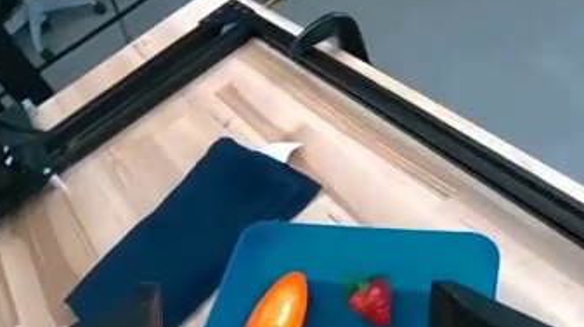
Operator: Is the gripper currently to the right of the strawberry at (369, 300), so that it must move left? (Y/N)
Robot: N
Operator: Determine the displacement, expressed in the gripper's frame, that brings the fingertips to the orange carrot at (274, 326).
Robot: Move 0.8 centimetres to the right, 16.9 centimetres down and 25.8 centimetres forward.
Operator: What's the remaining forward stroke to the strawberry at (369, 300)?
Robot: 25.8 centimetres more.
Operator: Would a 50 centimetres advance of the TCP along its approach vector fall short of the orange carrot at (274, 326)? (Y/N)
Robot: N
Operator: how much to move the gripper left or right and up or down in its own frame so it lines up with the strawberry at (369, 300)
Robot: To line the gripper up with the strawberry at (369, 300) in its own frame, it should move 7.6 centimetres to the right and 14.7 centimetres down.
